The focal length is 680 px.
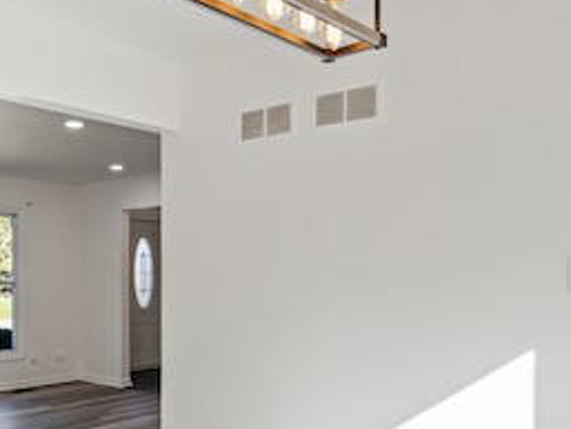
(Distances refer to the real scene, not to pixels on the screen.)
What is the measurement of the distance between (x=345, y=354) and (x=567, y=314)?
0.93 m

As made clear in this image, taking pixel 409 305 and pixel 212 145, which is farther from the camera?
pixel 212 145

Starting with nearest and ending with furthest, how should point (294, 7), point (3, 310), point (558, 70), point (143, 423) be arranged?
point (294, 7), point (558, 70), point (143, 423), point (3, 310)

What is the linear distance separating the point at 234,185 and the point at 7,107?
1.90 m

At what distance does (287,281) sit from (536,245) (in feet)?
3.67

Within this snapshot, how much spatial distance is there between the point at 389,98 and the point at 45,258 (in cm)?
600

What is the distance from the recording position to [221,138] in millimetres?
3722

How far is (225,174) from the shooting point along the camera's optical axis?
3690mm

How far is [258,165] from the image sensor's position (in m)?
3.56

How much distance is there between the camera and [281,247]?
3.45 metres

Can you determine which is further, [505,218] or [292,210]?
[292,210]

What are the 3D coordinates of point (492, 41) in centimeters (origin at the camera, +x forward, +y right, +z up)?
(301, 79, 67)

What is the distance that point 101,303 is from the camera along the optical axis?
825 cm

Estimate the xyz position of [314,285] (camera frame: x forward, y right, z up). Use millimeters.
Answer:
(3325, 121, -348)

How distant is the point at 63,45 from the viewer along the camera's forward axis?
326 cm

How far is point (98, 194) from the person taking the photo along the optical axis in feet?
27.3

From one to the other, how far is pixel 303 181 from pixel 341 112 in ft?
1.19

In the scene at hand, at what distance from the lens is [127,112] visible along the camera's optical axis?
11.7 feet

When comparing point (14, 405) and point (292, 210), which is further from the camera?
point (14, 405)

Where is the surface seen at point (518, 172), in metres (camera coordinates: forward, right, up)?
(2.90, 0.87, 0.15)

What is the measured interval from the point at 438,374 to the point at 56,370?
6.35 metres

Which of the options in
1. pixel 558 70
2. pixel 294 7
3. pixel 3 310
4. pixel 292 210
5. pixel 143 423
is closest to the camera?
pixel 294 7

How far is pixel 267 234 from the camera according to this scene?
350 centimetres
